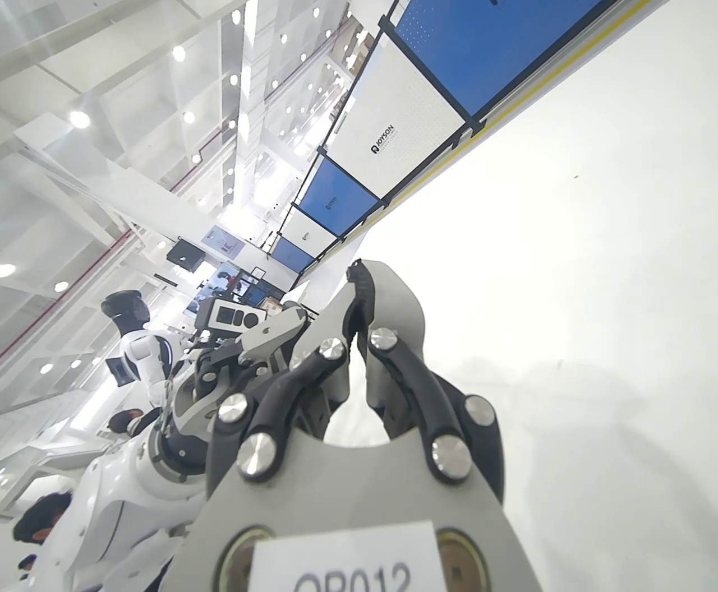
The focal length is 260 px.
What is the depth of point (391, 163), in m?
2.67
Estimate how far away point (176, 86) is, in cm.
390.1
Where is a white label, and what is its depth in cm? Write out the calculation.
Location: (397, 558)
Edges: (253, 556), (439, 556)
Span in pixels = 439 − 253 = 186 px
Actual span ≈ 3.3 cm
Distance from the camera = focal length × actual span ÷ span in pixels = 260 × 3.3 ÷ 186 = 4.6 cm
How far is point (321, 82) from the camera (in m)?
5.50
